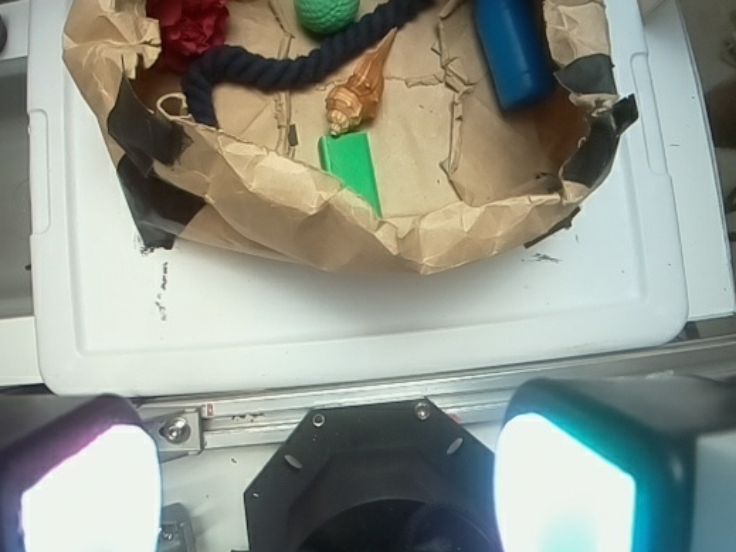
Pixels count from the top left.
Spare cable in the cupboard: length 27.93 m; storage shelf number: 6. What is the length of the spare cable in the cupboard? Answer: The spare cable in the cupboard is 27.93 m long.
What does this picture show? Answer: It shows a robot gripper's view of a taped brown paper container holding assorted small objects on a white plastic surface.
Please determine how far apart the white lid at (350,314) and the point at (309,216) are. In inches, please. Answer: 4.6 inches or so.
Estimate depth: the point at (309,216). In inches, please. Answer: It's 7.3 inches away.
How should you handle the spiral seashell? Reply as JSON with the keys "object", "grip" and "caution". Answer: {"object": "spiral seashell", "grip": "close gently around the thicker part of the body", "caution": "avoid squeezing hard or pressing on the narrow tip, as it may chip"}
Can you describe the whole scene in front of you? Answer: An open, crumpled brown paper container with black tape on its edges sits on a white plastic surface. Inside are a dark twisted rope, a seashell, a green block, a blue object, a textured green ball and something red and ruffled. Two bright, glowing gripper fingers and a black bracket are in the lower part of the view.
